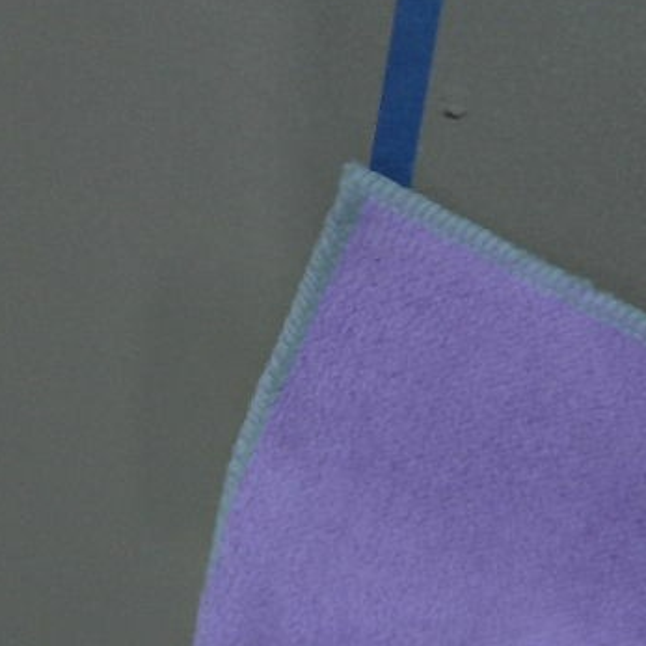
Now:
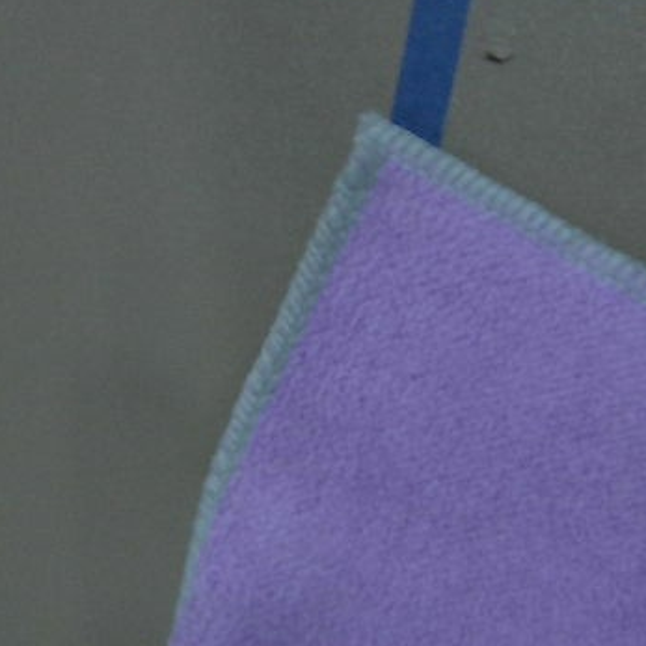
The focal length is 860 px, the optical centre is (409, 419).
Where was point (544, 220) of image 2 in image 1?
[495, 243]
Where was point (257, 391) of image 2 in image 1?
[269, 390]
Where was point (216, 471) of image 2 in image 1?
[237, 455]
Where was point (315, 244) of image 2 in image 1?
[312, 269]
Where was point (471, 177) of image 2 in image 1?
[435, 211]
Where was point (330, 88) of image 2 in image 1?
[321, 143]
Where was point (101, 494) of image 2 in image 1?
[145, 477]
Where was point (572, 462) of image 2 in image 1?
[526, 441]
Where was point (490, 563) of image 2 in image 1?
[461, 526]
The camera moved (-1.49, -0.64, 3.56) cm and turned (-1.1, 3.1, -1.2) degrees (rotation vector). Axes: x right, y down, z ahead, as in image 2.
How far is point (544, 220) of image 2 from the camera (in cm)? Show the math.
In image 1: (495, 243)
Lens distortion: small
With the camera's turn undone = (495, 243) rotated by (1.1, -3.1, 1.2) degrees = (452, 228)
Shift in x = 452 − 544 = -92 px
Pixels from centre = 452 − 409 = 43 px
Depth = (focal length × move right − pixels from centre × move ahead) ÷ shift = (860 × (-1.49) − 43 × 3.56) ÷ (-92) = (-1281.4 − 153.08) ÷ (-92) = -1434.48 ÷ (-92) = 15.6 cm
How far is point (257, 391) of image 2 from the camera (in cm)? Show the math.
In image 1: (269, 390)
Lens distortion: small
With the camera's turn undone = (269, 390) rotated by (1.1, -3.1, 1.2) degrees = (221, 370)
Shift in x = 221 − 257 = -36 px
Pixels from centre = 221 − 409 = -188 px
Depth = (focal length × move right − pixels from centre × move ahead) ÷ shift = (860 × (-1.49) − (-188) × 3.56) ÷ (-36) = (-1281.4 − (-669.28)) ÷ (-36) = -612.12 ÷ (-36) = 17.0 cm
